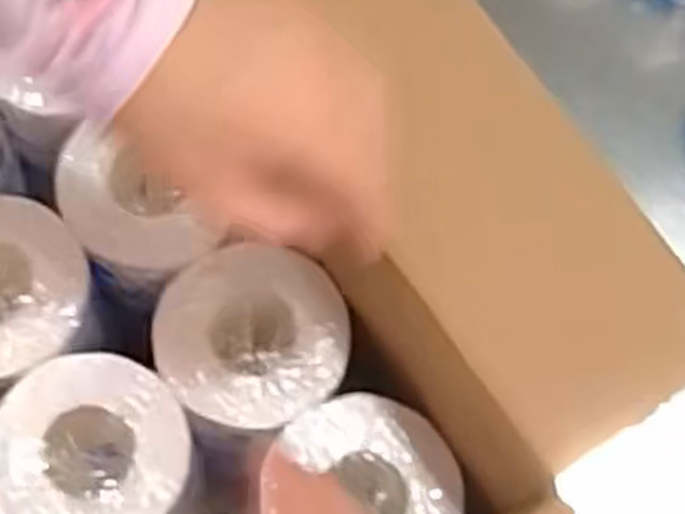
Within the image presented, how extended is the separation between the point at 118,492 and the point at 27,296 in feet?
0.364

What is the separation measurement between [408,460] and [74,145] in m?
0.243

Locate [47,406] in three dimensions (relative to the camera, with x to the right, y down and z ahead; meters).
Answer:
(-0.145, 0.074, 0.509)

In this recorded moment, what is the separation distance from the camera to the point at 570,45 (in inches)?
39.61

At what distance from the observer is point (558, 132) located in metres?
0.453

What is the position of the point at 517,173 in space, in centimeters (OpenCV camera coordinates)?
(7.6, -3.6, 44.9)

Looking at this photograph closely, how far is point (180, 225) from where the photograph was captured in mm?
546

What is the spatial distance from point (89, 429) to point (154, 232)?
108 millimetres

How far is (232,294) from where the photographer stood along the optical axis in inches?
21.16

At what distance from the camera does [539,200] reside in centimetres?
44.5

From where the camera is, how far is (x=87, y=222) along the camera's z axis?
55.0cm

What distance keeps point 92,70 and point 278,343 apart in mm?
211

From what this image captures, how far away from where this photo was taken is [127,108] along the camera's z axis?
35.4 centimetres

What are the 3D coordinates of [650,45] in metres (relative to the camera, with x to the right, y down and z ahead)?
(0.276, -0.190, 0.922)

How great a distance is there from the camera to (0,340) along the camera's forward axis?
0.513 metres

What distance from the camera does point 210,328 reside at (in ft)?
1.735
